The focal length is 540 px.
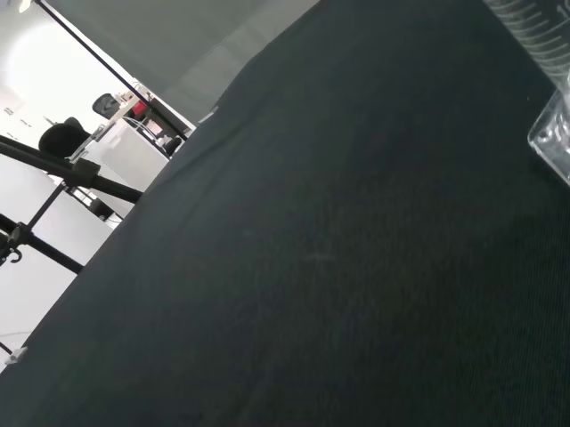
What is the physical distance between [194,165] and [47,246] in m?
0.483

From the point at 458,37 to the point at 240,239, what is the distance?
0.571 ft

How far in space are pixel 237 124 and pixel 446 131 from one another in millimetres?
393

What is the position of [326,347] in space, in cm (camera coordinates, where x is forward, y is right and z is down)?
(19.4, 1.4, 4.8)

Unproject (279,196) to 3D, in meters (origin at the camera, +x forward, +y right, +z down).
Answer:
(0.343, -0.005, -0.012)

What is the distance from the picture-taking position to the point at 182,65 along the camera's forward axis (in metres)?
2.095

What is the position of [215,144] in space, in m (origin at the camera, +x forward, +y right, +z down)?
(0.620, -0.082, -0.080)

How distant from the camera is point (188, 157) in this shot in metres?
0.693

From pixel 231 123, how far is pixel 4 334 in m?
1.664

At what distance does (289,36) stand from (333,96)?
42.4 centimetres

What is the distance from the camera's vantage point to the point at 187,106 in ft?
7.210

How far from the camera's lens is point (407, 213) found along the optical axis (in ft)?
0.713

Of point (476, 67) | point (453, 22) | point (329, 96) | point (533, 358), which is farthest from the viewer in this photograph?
point (329, 96)

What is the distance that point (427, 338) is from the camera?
0.161 metres

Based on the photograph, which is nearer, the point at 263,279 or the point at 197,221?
the point at 263,279

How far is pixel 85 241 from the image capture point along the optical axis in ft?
8.240

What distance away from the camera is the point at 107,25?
206.5 cm

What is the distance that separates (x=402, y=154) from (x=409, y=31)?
0.169 metres

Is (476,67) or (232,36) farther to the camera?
(232,36)

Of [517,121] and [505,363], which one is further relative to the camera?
[517,121]

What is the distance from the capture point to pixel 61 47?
6.924 metres

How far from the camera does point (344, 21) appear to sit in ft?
1.915

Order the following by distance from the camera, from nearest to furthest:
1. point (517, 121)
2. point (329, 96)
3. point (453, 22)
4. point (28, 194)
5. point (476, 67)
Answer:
1. point (517, 121)
2. point (476, 67)
3. point (453, 22)
4. point (329, 96)
5. point (28, 194)
